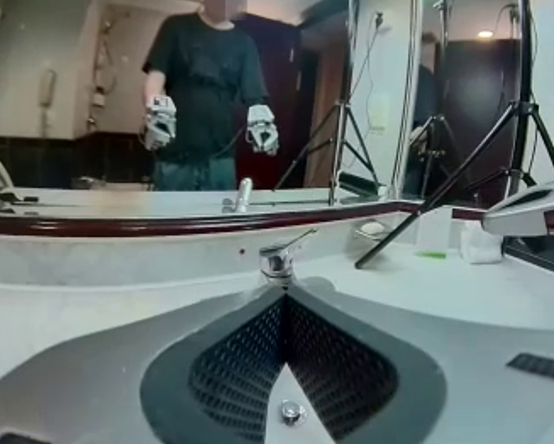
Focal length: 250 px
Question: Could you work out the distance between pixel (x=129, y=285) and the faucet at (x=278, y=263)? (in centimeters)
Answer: That's roughly 27.1 cm.

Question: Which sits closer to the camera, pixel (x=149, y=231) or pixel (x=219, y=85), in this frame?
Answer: Pixel (x=149, y=231) is the nearer one.

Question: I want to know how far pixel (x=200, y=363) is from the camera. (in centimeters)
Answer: The depth is 7.0 cm.

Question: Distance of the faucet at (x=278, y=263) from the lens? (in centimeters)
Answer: The depth is 42.3 cm.

